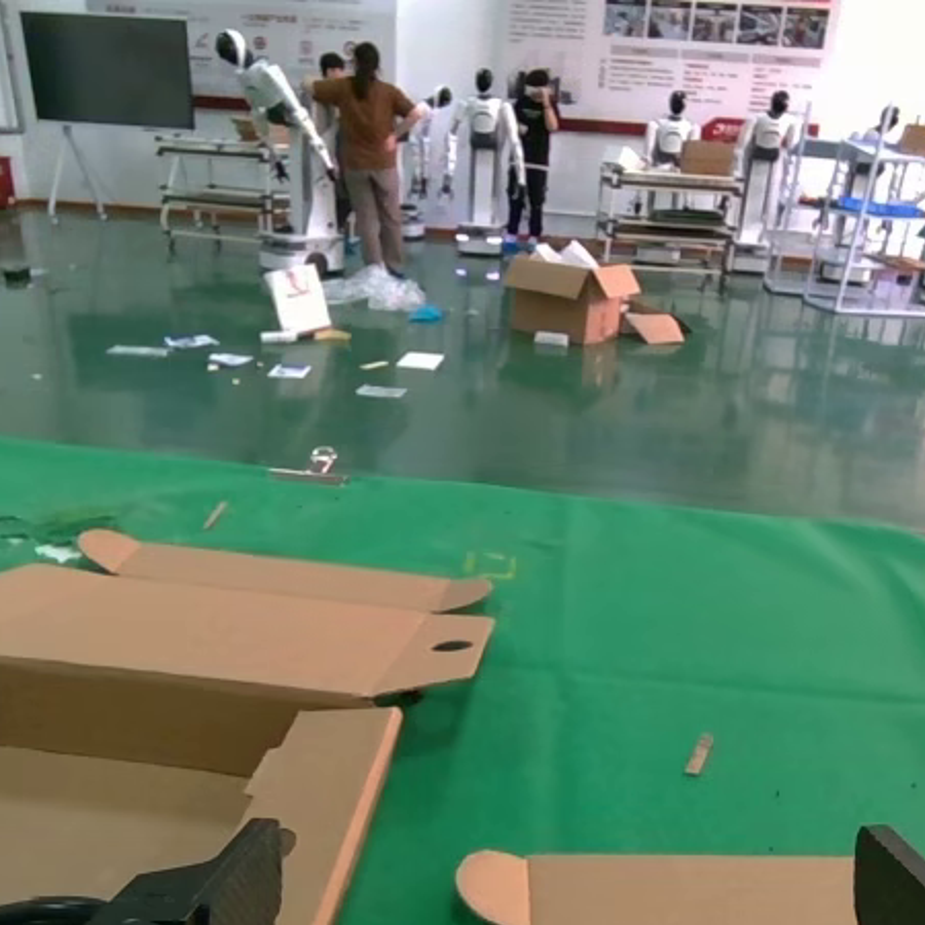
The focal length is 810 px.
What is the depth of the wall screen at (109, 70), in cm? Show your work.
True size ≈ 112.3 cm
Edges: (27, 66), (189, 74)
Size in pixels = √((189 - 27)² + (74 - 66)²) = 162 px
Depth = focal length · true size / size in pixels = 810 · 112.3 / 162 = 561.5 cm
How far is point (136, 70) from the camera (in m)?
5.36
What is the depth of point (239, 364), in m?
3.52
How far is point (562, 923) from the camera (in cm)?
34.2
